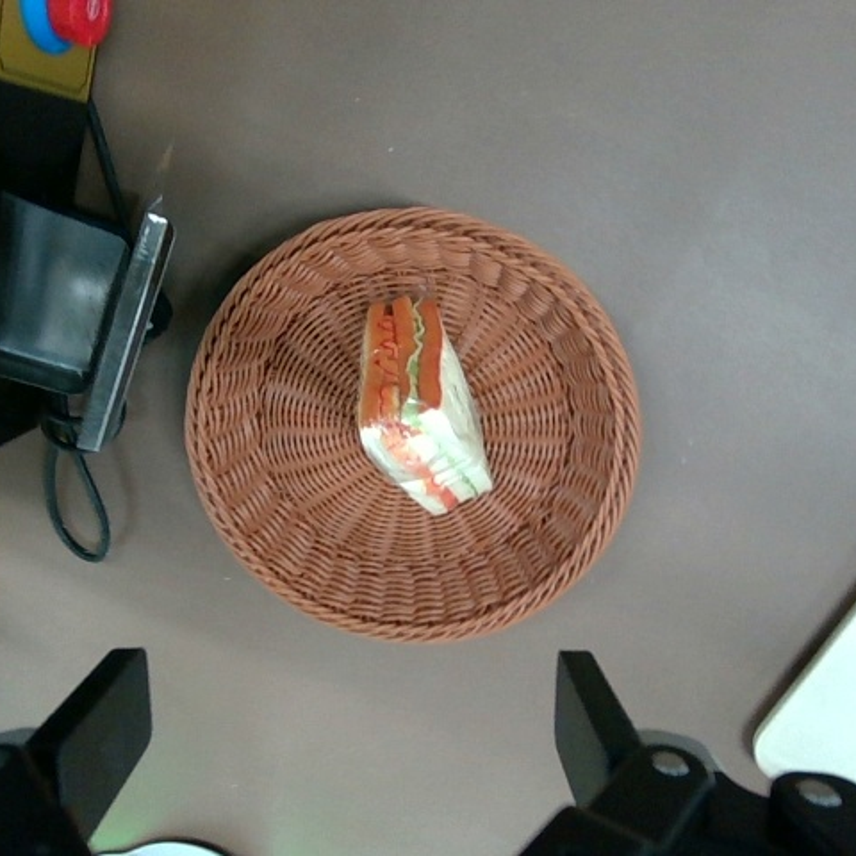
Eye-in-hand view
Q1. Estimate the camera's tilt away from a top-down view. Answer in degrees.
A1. 18

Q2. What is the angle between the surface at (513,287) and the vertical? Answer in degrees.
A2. 28

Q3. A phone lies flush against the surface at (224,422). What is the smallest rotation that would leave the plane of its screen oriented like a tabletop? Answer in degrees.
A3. 59

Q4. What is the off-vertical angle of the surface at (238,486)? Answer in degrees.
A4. 34

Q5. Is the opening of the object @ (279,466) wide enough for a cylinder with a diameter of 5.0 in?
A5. Yes.

